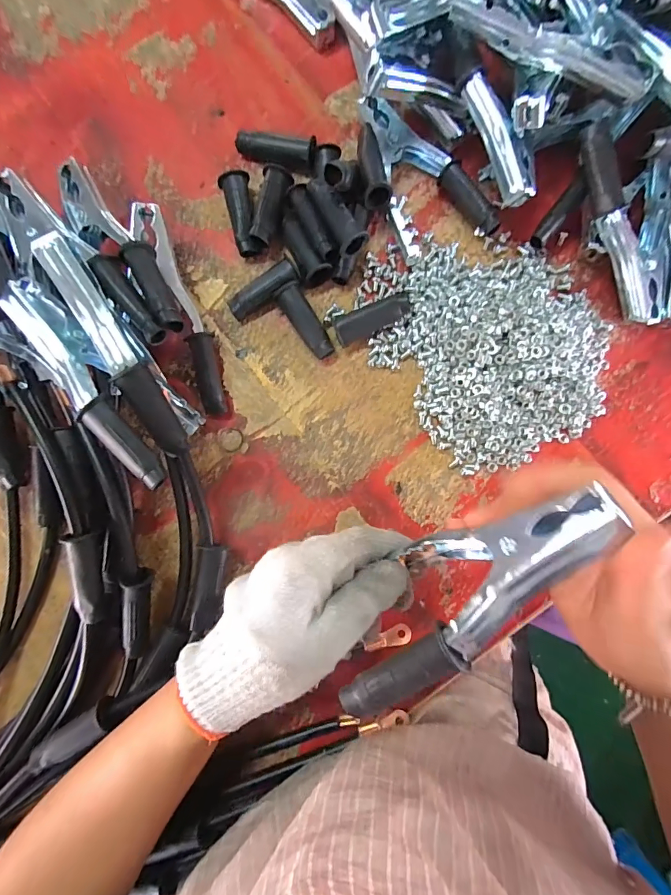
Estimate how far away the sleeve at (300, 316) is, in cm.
33.3
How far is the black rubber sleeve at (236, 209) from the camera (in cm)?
33.9
